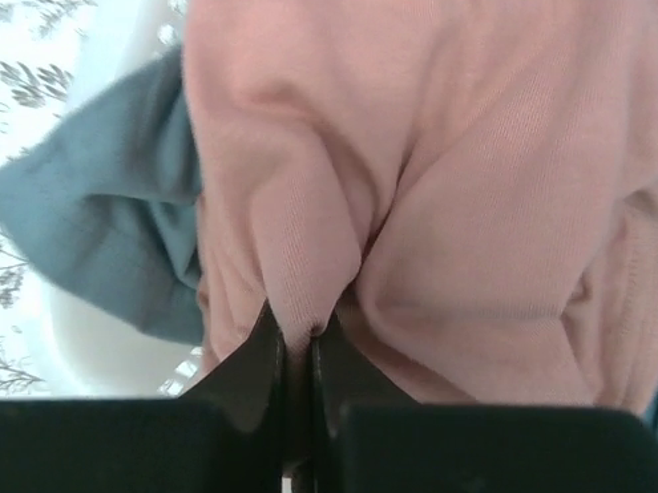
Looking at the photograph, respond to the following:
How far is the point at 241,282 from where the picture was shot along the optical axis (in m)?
0.137

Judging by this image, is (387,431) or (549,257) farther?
(549,257)

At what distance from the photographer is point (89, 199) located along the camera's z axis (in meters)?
0.153

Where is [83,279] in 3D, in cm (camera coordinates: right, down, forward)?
(-7.9, 1.1, 16.5)

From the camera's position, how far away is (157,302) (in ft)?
0.578

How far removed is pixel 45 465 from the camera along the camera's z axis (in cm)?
3.1

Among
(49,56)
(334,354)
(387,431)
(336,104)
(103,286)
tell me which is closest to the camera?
(387,431)

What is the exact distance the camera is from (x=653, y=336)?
6.35 inches

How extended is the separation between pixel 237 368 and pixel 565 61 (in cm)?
11.0

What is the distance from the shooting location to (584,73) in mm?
132

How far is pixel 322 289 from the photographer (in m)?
0.118

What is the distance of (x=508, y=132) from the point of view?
0.131 m

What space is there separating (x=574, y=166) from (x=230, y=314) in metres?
0.098

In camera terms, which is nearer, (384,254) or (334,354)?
(334,354)

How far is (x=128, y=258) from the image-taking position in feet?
0.561

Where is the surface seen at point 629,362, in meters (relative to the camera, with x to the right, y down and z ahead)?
(0.091, 0.035, 0.161)

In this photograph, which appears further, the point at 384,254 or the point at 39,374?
the point at 39,374

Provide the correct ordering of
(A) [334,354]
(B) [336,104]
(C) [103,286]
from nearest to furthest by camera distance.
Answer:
1. (A) [334,354]
2. (B) [336,104]
3. (C) [103,286]

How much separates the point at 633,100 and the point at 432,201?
0.193 feet

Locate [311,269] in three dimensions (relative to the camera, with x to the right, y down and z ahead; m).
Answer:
(-0.004, 0.005, 0.117)

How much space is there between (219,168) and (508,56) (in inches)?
3.15

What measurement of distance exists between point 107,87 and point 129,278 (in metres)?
0.061

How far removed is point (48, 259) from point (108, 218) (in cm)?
2.1
